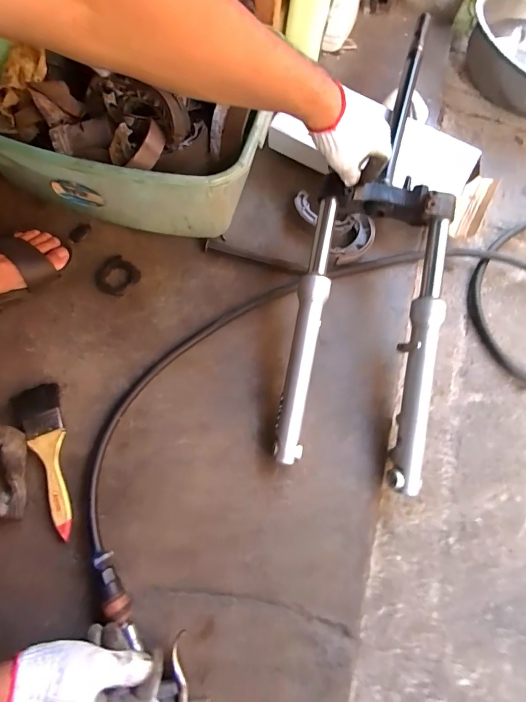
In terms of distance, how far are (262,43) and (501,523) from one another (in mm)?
626

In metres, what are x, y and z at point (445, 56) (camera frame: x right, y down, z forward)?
(0.432, -0.702, 0.852)

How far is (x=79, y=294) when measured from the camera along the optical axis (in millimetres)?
555

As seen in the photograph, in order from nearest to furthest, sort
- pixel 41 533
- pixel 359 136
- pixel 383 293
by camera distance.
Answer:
pixel 359 136, pixel 41 533, pixel 383 293

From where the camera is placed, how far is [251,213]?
624 mm

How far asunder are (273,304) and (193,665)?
44.3 cm

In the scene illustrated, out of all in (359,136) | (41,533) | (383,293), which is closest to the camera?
(359,136)

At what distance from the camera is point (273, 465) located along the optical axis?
1.614 feet

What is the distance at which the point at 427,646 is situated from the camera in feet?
1.561

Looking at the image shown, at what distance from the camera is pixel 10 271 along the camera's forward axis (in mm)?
503

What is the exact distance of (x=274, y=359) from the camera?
1.761 feet

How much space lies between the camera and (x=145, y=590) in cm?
44.6

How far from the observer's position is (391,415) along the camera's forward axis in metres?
0.540

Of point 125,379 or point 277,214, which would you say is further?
point 277,214

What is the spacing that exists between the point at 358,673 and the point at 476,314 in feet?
1.681

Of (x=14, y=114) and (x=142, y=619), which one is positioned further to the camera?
(x=14, y=114)

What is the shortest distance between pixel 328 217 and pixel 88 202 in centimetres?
35.6

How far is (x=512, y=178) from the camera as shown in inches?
28.43

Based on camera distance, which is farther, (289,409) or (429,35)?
(429,35)

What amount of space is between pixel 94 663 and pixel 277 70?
56.0 cm

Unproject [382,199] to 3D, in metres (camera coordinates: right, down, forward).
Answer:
(0.168, -0.216, 0.521)

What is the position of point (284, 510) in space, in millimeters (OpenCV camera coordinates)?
(25, 196, 482)

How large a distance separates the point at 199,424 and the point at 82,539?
0.626ft
